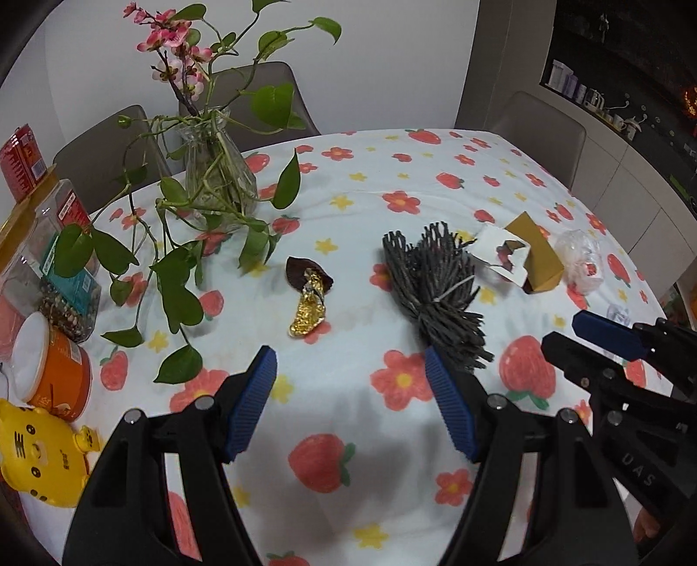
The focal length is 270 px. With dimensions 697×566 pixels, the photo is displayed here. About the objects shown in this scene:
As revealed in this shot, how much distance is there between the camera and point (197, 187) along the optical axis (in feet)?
0.83

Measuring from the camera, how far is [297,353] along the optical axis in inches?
8.67

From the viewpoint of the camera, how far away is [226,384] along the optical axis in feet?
0.28

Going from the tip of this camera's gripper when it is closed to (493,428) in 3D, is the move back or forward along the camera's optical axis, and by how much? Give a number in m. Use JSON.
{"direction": "back", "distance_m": 0.069}

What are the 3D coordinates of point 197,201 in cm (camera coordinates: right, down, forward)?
(-16.9, -9.0, 25.4)

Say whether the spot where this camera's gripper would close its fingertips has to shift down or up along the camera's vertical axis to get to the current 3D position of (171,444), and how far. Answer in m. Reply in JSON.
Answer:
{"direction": "down", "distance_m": 0.018}

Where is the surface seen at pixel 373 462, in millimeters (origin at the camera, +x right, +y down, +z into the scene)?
(18, 136, 169)

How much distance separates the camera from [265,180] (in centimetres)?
37.1

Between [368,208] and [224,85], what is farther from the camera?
[224,85]

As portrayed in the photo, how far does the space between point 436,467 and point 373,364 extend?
0.343 ft

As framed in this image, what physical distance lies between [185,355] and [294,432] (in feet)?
0.37

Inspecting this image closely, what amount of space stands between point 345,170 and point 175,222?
0.27 metres

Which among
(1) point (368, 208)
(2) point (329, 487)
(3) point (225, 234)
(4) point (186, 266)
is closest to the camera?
(2) point (329, 487)

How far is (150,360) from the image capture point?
20.0 centimetres

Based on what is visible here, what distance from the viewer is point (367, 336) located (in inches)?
9.17

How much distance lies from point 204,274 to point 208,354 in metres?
0.10

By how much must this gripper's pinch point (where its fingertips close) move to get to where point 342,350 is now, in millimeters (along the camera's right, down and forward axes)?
(-6, 23, 94)

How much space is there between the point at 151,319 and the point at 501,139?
852 mm

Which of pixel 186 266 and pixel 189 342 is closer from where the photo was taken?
pixel 189 342

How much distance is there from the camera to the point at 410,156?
43.8 centimetres

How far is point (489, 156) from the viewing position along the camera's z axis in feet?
1.60

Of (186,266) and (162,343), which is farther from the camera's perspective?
(186,266)

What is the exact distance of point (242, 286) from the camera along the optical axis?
258 millimetres

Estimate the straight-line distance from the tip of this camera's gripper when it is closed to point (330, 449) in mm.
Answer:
103

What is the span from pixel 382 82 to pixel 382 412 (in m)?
1.11

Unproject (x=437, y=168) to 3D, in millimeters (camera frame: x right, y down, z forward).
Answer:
(153, -199, 420)

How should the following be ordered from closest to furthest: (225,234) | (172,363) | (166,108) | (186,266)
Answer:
(172,363)
(186,266)
(225,234)
(166,108)
